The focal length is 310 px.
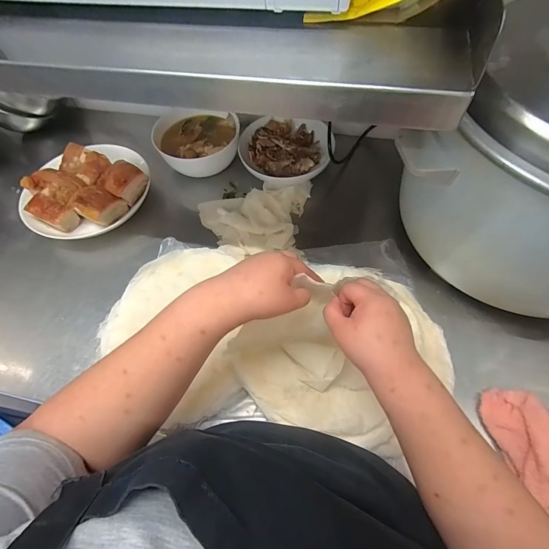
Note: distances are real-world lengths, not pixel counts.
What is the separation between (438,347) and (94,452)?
0.461 metres

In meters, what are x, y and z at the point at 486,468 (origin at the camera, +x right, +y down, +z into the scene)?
(0.181, 0.166, 0.265)

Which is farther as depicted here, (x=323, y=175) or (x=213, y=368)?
(x=323, y=175)

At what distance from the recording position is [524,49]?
0.344m

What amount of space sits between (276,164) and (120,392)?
21.00 inches

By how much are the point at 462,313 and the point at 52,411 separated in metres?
0.576

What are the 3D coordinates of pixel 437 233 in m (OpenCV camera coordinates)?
(0.248, -0.063, 0.470)

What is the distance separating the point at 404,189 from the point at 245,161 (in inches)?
13.07

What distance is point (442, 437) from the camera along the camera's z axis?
0.278m

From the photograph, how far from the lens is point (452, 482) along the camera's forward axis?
0.267 metres

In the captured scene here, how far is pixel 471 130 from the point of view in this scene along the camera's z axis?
33.3cm

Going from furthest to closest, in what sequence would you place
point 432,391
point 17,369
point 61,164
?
1. point 61,164
2. point 17,369
3. point 432,391

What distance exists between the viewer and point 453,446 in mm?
275

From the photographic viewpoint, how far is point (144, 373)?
0.296 meters

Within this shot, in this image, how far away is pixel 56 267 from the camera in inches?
23.77

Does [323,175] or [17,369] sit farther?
[323,175]

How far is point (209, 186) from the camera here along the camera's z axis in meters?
0.717

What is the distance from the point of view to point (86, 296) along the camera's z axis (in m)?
0.576

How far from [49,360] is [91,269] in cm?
17.5

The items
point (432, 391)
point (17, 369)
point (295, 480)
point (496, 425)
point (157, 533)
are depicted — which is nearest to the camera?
point (157, 533)

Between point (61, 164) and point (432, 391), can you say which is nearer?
point (432, 391)

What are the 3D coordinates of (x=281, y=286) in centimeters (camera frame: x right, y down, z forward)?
(0.7, 1.3, 33.0)

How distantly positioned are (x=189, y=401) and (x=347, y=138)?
2.022 feet
